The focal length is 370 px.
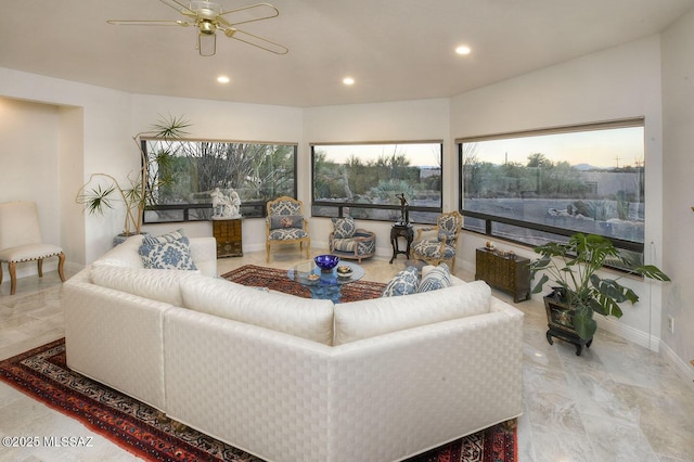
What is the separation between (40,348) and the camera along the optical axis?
3.03 m

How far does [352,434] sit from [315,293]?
1.95m

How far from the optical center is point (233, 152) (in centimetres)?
659

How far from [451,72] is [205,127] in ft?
13.3

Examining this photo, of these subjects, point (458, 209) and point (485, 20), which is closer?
point (485, 20)

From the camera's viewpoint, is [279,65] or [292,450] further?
[279,65]

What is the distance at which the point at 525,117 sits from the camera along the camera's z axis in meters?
4.46

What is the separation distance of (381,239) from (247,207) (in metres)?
2.51

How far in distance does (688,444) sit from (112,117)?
689 cm

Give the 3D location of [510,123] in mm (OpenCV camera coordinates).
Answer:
(2065, -1365, 4695)

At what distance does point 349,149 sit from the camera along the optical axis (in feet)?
22.2

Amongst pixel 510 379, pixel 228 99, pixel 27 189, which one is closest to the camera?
pixel 510 379

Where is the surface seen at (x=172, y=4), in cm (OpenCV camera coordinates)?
(-131, -170, 279)

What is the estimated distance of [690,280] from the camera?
269 cm

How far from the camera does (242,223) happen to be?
6691 mm

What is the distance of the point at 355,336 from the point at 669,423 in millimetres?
2015

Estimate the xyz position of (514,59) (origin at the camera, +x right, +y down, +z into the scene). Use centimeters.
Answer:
(175, -180, 389)

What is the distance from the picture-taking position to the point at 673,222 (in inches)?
114

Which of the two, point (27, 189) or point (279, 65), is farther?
point (27, 189)

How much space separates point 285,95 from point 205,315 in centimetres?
471

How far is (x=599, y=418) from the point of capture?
7.28 feet

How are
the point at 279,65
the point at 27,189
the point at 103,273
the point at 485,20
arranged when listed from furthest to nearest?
the point at 27,189 > the point at 279,65 > the point at 485,20 > the point at 103,273

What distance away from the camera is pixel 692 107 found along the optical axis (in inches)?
104
